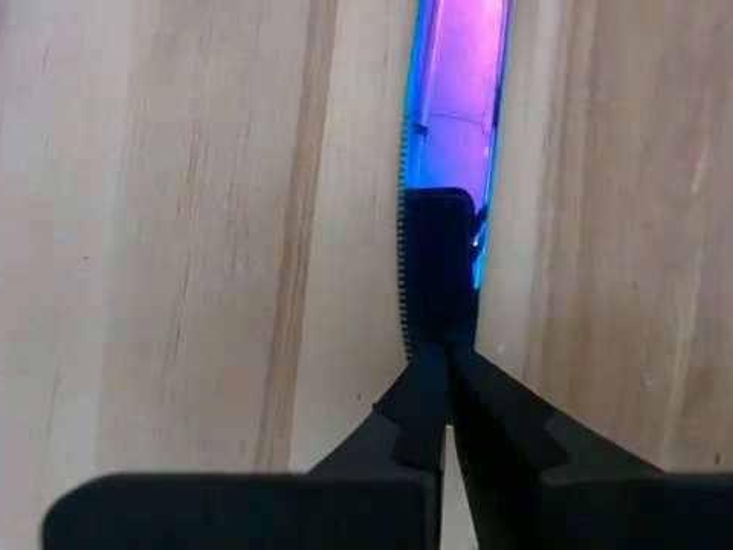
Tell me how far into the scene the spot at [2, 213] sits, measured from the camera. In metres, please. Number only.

0.114

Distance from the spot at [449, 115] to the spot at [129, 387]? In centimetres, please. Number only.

9.3

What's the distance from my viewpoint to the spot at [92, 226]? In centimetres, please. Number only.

11.3

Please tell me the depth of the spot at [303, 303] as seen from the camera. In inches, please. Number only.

4.4

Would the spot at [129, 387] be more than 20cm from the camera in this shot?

No.

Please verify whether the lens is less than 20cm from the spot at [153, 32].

Yes.

